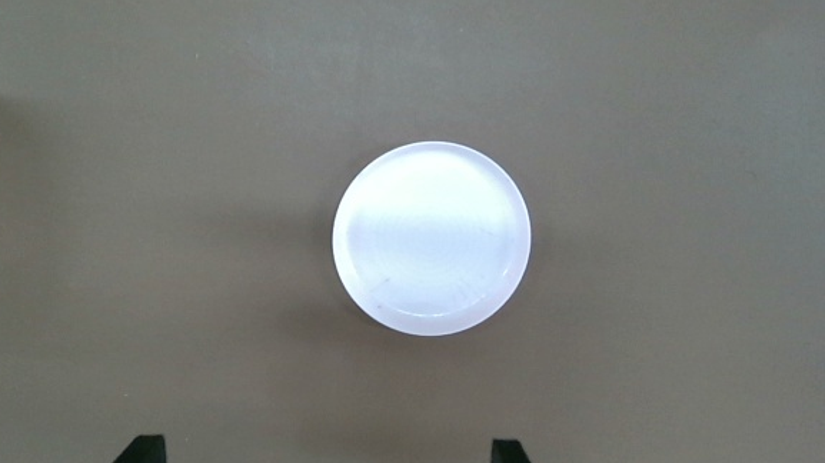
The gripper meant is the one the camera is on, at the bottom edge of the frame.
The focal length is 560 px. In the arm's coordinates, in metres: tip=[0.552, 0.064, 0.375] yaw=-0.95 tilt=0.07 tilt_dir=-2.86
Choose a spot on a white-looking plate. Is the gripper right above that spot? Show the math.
White-looking plate: at (432, 237)
Going straight down, the gripper lands at: (364, 242)
Gap right in the image ≈ 0.065 m
Gap up in the image ≈ 0.004 m
Image right, in the arm's axes = (cos(yaw), sin(yaw)) = (cos(-0.95), sin(-0.95)) = (0.582, -0.813)
Image up, in the arm's axes = (-sin(yaw), cos(yaw)) = (0.813, 0.582)
Move = gap right · image right + gap up · image up = 0.065 · (0.582, -0.813) + 0.004 · (0.813, 0.582) = (0.041, -0.051) m
Goal = tip + move = (0.552, 0.064) + (0.041, -0.051) = (0.593, 0.013) m
Length of the move = √(0.041² + (-0.051)²) = 0.065 m
Lined up (within 0.02 m)? 0.065 ≥ 0.02, so no
